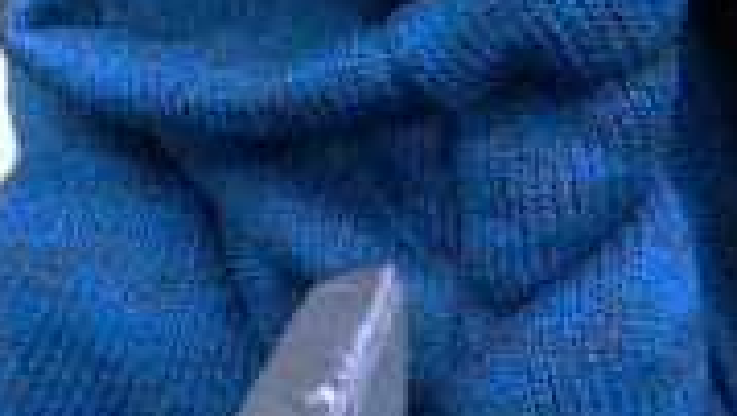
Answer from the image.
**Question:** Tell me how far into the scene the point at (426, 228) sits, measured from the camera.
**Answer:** Somewhere near 12.0 centimeters.

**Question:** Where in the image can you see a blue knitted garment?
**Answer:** (541, 158)

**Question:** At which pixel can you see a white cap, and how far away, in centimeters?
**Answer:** No white cap in view, so I can't say.

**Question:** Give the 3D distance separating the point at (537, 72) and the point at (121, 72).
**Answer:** Roughly 5.6 centimeters in a straight line.

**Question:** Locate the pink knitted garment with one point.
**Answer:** I can't tell, because I don't see any pink knitted garment.

